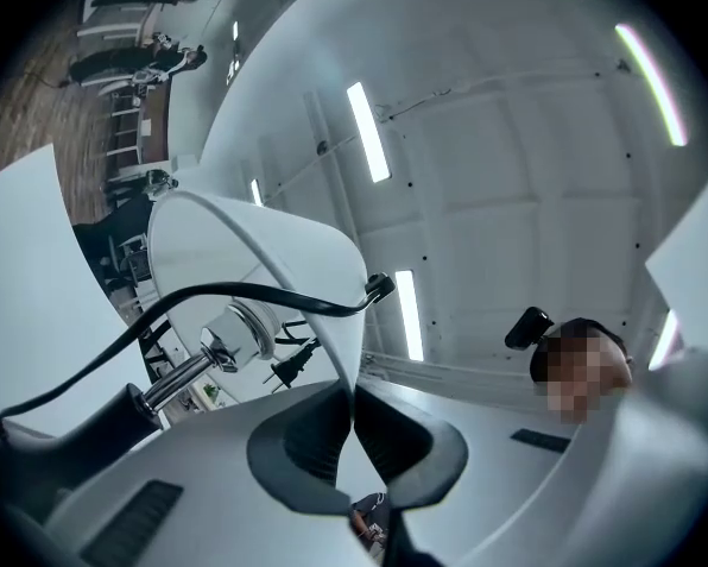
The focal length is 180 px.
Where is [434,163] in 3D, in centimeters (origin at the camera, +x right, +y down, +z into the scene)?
(106.5, -159.3, 204.0)

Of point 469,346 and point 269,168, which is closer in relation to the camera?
point 469,346

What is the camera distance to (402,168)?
2271mm

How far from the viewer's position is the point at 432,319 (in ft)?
9.138

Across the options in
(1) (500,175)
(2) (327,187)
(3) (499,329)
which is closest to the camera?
(1) (500,175)

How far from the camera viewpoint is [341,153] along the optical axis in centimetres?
263.0

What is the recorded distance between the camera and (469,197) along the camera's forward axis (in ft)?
6.503

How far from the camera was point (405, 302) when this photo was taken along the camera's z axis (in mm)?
2026

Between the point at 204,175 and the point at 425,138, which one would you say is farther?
the point at 204,175

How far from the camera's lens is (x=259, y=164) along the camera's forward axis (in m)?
3.511

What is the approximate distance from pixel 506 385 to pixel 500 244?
227.8cm

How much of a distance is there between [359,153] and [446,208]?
1.563 m

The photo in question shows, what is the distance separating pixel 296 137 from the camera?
9.250 feet

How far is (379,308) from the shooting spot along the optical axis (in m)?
3.185

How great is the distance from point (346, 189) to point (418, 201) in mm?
1216

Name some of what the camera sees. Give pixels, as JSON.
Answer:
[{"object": "cord", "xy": [210, 289]}]

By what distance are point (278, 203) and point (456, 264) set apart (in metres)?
3.626

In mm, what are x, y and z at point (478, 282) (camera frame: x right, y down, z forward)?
(1742, -25, 2257)
